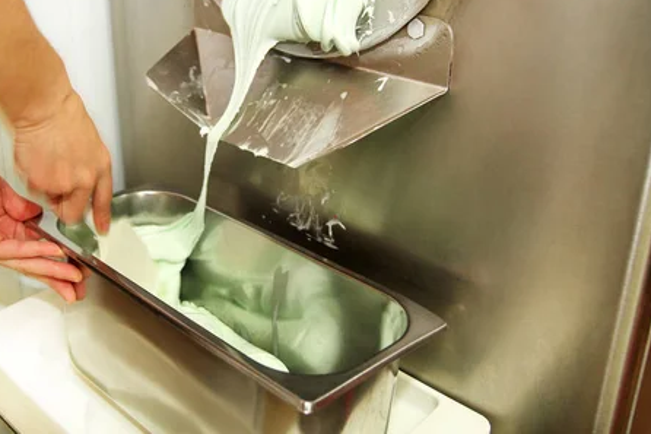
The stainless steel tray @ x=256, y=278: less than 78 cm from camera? nope
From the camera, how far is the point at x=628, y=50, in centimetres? 76.4 cm
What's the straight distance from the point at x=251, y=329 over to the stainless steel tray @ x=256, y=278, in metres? 0.055 m
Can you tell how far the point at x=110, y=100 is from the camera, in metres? 1.189 m
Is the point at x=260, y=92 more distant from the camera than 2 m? nope
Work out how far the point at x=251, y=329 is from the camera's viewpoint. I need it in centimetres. 103.8 cm
